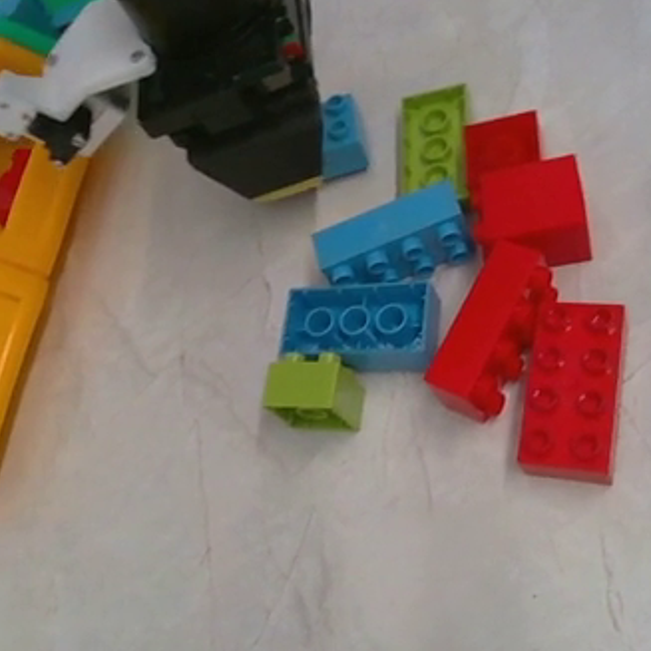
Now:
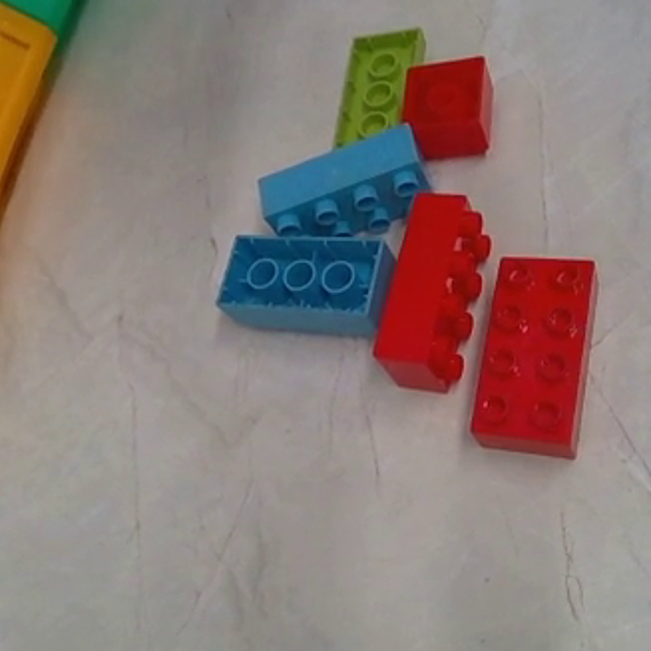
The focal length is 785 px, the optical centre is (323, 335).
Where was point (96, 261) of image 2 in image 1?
[157, 304]
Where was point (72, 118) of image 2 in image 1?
[127, 168]
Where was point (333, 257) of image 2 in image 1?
[384, 301]
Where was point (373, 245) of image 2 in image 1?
[420, 288]
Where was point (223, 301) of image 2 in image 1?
[286, 351]
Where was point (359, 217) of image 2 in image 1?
[406, 265]
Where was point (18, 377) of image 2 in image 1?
[88, 413]
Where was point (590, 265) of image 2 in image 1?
[621, 308]
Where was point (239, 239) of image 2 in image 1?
[294, 292]
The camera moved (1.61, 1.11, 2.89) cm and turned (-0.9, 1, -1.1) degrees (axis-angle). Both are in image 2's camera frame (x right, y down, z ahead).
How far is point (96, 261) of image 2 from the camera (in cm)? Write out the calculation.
In image 1: (157, 304)
Lens distortion: small
Corrected for the turn = (157, 304) rotated by (0.9, -1, 1.1) degrees = (143, 288)
Shift in x = 143 − 96 = 47 px
Pixels from centre = 143 − 323 = -180 px
Depth = (focal length × move right − pixels from centre × move ahead) / shift = (785 × 1.61 − (-180) × 2.89) / 47 = (1263.85 − (-520.2)) / 47 = 1784.05 / 47 = 38.0 cm
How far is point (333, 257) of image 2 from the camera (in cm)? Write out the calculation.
In image 1: (384, 301)
Lens distortion: small
Corrected for the turn = (384, 301) rotated by (0.9, -1, 1.1) degrees = (371, 290)
Shift in x = 371 − 333 = 38 px
Pixels from centre = 371 − 323 = 48 px
Depth = (focal length × move right − pixels from centre × move ahead) / shift = (785 × 1.61 − 48 × 2.89) / 38 = (1263.85 − 138.72) / 38 = 1125.13 / 38 = 29.6 cm
